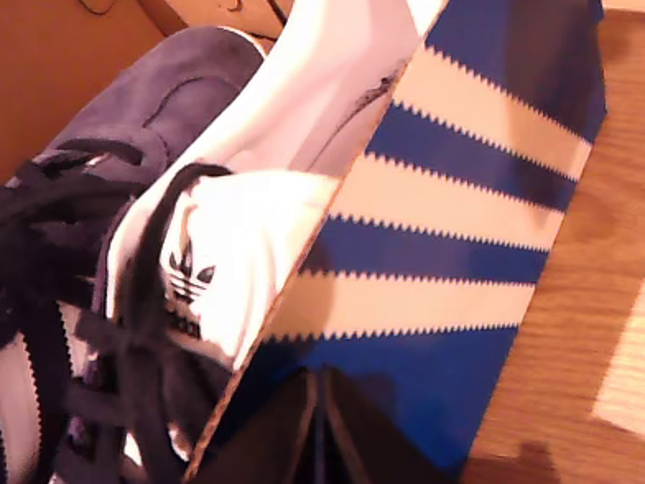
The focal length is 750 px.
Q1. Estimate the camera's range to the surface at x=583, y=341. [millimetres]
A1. About 220 mm.

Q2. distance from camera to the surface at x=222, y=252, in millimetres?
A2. Roughly 152 mm.

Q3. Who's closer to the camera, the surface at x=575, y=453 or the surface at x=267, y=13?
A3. The surface at x=575, y=453.

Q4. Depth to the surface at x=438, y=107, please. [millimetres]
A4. About 149 mm.

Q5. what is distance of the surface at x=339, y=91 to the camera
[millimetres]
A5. 196 mm from the camera.

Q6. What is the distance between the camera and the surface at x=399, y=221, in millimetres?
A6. 148 mm from the camera.

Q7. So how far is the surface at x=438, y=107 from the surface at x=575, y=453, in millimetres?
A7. It's about 112 mm.

